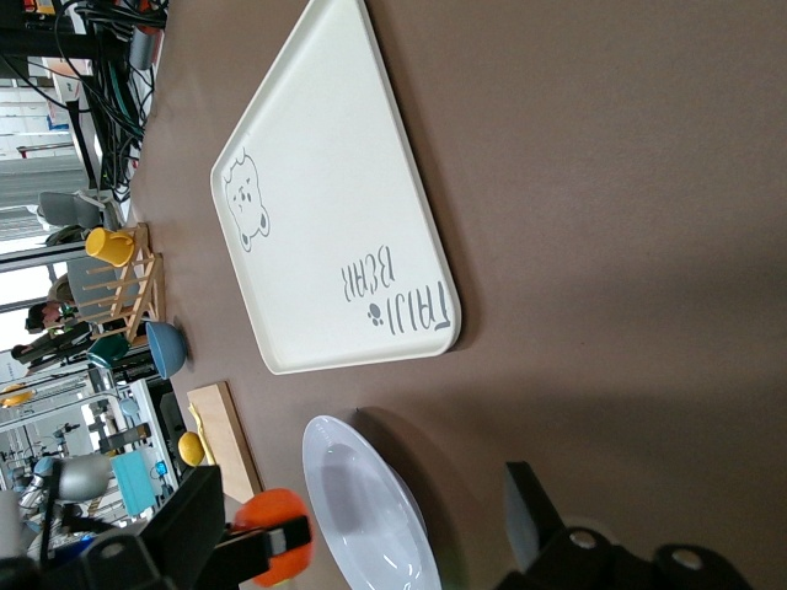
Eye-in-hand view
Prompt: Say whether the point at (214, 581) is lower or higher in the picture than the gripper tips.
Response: lower

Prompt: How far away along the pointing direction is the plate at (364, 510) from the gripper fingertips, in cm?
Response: 30.1

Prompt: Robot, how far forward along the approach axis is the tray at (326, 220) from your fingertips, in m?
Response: 0.262

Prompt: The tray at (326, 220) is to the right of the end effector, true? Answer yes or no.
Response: no

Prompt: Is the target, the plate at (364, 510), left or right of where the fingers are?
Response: left

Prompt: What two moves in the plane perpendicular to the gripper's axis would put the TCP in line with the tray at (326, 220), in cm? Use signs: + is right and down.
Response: -4.7, -9.6

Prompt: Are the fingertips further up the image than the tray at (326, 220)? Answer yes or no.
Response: no

